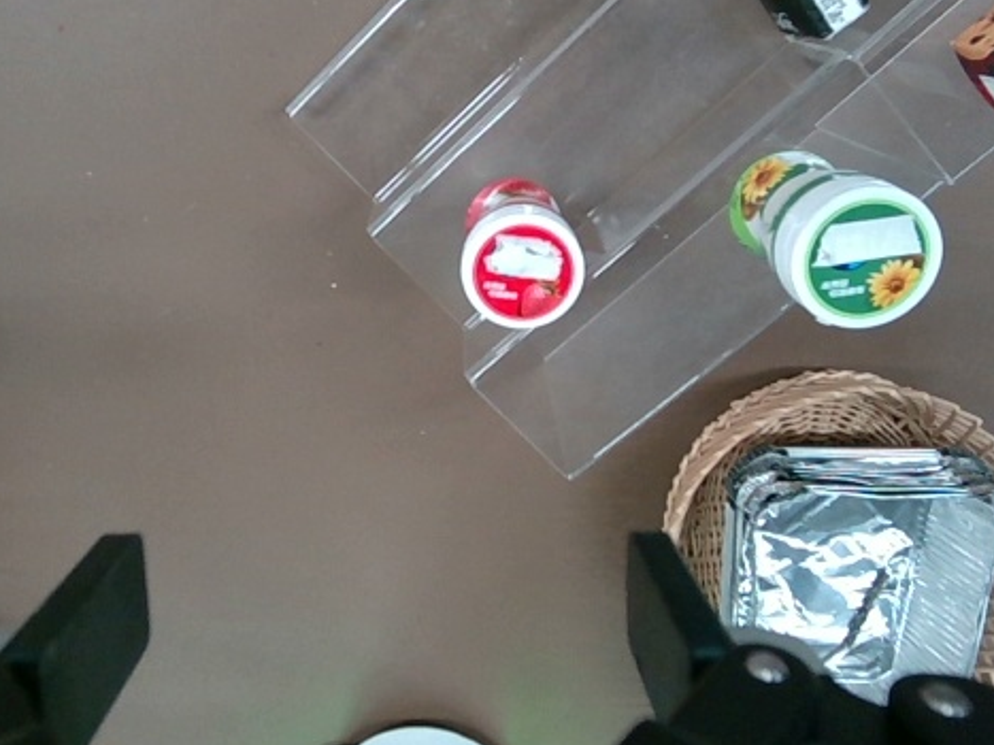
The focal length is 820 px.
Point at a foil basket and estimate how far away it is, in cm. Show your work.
Pixel: (848, 543)
Opposite edges: (724, 525), (991, 597)
Apparent size = √((991 - 724)² + (597 - 525)²) = 277 px
Real size ≈ 17.5 cm
Depth = focal length · real size / apparent size = 820 · 17.5 / 277 = 51.8 cm
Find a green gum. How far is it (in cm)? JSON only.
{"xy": [848, 245], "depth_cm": 29.2}
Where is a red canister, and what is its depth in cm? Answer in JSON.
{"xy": [518, 258], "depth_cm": 36.2}
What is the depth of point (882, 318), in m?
0.301
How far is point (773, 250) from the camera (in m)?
0.315
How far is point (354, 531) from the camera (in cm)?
61.0
